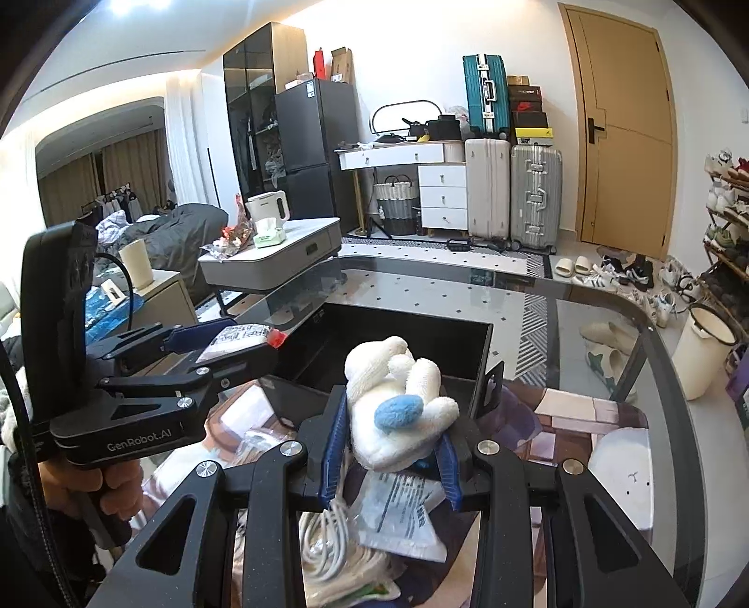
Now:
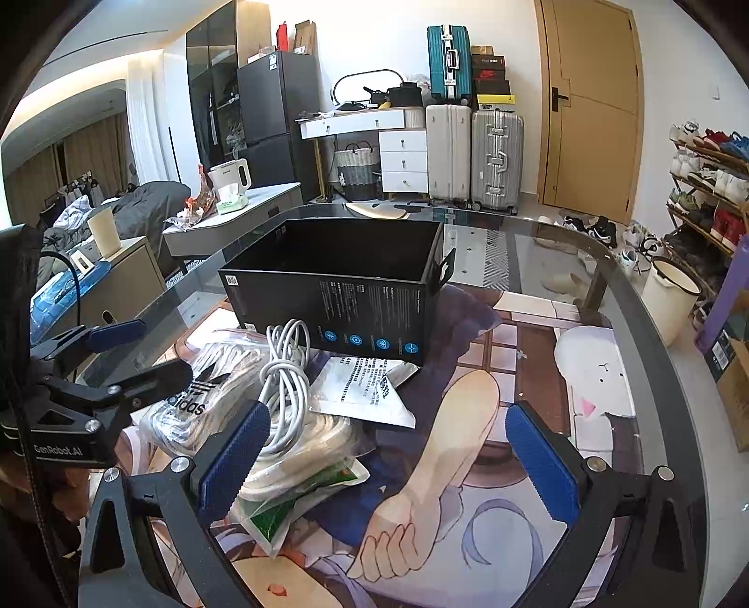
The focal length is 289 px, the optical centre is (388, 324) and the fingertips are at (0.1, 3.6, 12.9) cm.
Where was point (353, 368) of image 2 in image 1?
[391, 487]
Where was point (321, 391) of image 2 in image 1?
[361, 515]
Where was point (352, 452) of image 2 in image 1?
[386, 577]
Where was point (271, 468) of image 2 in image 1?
[319, 592]
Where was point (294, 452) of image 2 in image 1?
[337, 579]
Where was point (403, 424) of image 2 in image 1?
[435, 560]
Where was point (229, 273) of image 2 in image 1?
[269, 379]
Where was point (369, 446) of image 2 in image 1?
[401, 570]
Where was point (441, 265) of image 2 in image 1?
[488, 377]
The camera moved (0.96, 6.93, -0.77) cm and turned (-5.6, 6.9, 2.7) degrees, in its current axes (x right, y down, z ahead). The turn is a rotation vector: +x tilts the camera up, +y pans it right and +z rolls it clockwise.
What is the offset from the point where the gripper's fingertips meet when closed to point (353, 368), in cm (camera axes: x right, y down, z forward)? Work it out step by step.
Match in image 1: (391, 487)
Lens distortion: too large to triangulate
Estimated depth ≈ 20.4 cm
Right of the camera = (x − centre x) × depth / focal length = (353 − 388) × 20.4 / 289 = -2.5 cm
Down from the camera = (y − centre y) × depth / focal length = (368 − 324) × 20.4 / 289 = 3.1 cm
Offset = (right, down, depth) − fingertips = (-2.5, 3.1, 20.4) − (0.1, 3.6, 12.9) = (-2.6, -0.5, 7.5) cm
Between the fingers? no
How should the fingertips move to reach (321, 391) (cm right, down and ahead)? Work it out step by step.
Match in image 1: (361, 515)
Lens distortion: too large to triangulate
Estimated depth ≈ 17.3 cm
Right of the camera ≈ -4.2 cm
Down from the camera ≈ 4.2 cm
Offset = (right, down, depth) − fingertips = (-4.2, 4.2, 17.3) − (0.1, 3.6, 12.9) = (-4.3, 0.6, 4.4) cm
Between the fingers? no
